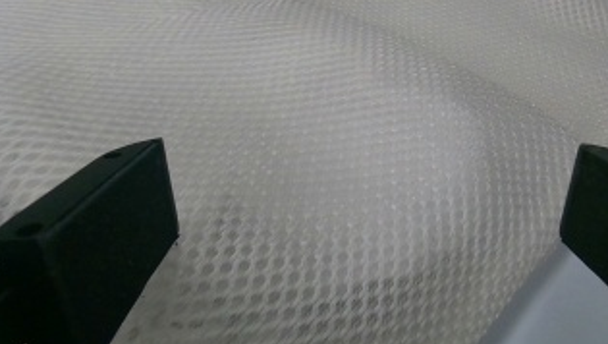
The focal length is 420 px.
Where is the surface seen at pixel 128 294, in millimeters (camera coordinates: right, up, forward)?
(-31, -22, 78)

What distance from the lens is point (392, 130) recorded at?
0.14 meters

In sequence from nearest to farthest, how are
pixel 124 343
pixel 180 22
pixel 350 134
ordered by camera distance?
1. pixel 124 343
2. pixel 350 134
3. pixel 180 22

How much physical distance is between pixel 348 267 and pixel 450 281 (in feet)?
0.10

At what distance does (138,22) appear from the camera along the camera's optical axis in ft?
0.62

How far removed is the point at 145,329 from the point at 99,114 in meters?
0.07

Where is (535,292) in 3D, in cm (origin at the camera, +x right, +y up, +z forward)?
(8.4, -4.4, 14.4)

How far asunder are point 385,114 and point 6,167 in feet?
0.39

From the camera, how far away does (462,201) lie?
129mm

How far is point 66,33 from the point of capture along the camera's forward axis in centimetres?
17.9

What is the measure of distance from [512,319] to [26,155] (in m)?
0.17

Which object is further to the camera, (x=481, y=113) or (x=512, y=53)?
(x=512, y=53)

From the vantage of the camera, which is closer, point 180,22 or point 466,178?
point 466,178

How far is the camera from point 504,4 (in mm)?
212

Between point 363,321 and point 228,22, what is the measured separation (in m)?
0.14

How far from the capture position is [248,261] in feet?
0.40

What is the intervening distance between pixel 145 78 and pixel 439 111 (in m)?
0.11

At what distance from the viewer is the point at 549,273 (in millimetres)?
147

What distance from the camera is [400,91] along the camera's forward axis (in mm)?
154

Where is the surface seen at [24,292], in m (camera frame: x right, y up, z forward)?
(-0.039, -0.017, 0.062)

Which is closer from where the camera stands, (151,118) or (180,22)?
(151,118)

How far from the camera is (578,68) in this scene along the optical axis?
187mm

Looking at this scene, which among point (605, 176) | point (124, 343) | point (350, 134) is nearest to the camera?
point (605, 176)
